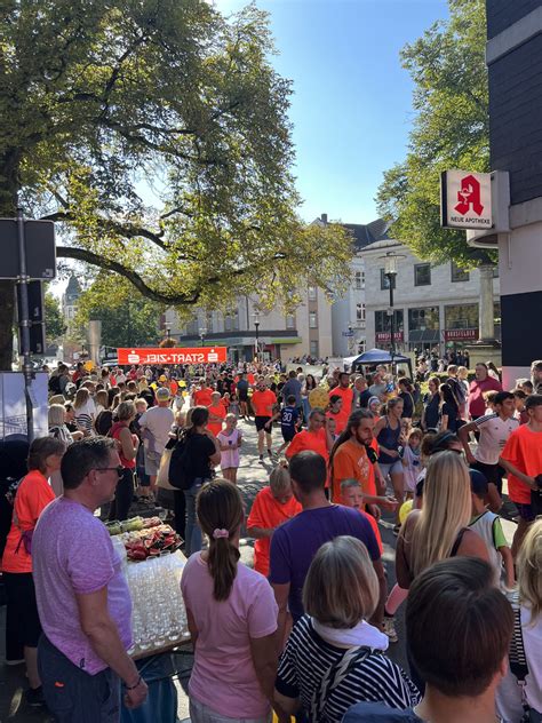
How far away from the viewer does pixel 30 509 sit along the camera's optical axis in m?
3.93

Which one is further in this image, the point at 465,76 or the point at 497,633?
the point at 465,76

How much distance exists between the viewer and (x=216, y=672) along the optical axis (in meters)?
2.48

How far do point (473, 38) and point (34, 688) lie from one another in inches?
1014

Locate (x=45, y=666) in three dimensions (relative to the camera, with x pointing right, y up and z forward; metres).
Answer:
(-1.00, -1.35, 2.54)

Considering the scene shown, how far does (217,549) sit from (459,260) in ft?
80.2

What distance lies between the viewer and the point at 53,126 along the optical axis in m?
9.95

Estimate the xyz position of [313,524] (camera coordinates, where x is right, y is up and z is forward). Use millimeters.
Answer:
(226, -858, 3016)

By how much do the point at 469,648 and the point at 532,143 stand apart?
13183mm

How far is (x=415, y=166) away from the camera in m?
24.5

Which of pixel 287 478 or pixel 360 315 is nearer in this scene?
pixel 287 478

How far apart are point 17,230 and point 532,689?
204 inches

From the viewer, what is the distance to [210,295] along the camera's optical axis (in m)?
14.9

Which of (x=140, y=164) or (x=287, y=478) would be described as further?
(x=140, y=164)

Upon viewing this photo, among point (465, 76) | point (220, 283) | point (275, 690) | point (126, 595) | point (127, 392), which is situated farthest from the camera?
point (465, 76)

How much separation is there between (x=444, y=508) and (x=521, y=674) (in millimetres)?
840

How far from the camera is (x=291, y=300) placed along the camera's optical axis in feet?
53.3

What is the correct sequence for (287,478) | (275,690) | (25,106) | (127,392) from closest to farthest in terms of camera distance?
(275,690)
(287,478)
(25,106)
(127,392)

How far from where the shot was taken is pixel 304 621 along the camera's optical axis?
2.09 meters

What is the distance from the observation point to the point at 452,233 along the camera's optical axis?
913 inches

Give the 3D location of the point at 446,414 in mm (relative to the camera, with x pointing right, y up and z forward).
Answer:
(3077, -932, 10039)

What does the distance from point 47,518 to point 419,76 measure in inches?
1057

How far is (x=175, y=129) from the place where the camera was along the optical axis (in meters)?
12.0
